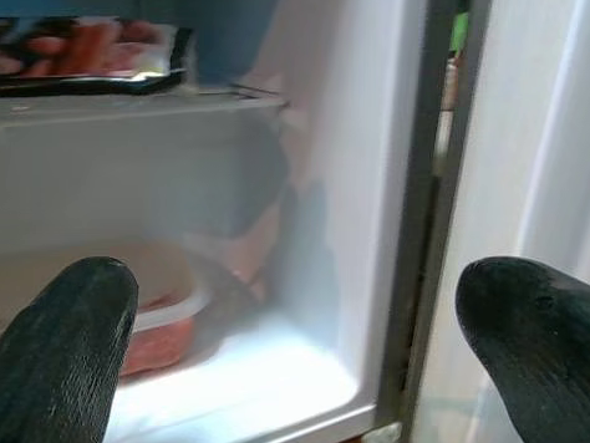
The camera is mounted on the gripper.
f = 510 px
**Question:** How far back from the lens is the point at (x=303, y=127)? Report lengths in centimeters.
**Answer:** approx. 35.0 centimeters

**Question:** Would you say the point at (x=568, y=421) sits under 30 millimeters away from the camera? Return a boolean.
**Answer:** false

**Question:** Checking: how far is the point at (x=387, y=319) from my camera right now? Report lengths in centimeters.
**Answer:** approx. 32.2 centimeters

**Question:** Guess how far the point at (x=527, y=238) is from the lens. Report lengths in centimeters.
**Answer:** approx. 22.6 centimeters

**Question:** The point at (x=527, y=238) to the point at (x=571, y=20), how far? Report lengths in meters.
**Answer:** approx. 0.087 meters

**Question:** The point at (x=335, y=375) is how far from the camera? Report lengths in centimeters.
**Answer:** approx. 35.9 centimeters

